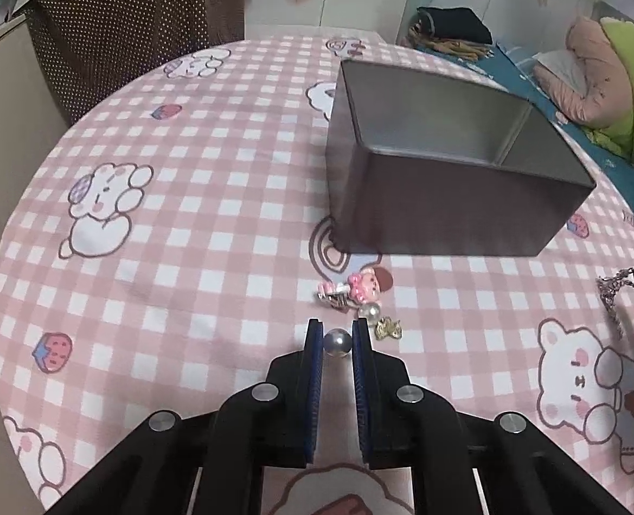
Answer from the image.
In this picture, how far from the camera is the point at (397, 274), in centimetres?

17.6 cm

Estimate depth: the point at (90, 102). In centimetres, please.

71.0 cm

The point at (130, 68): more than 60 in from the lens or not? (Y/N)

N

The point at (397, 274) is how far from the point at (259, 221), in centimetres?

8.1 cm

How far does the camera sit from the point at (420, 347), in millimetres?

153 mm

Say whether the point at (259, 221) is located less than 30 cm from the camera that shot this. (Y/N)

Y

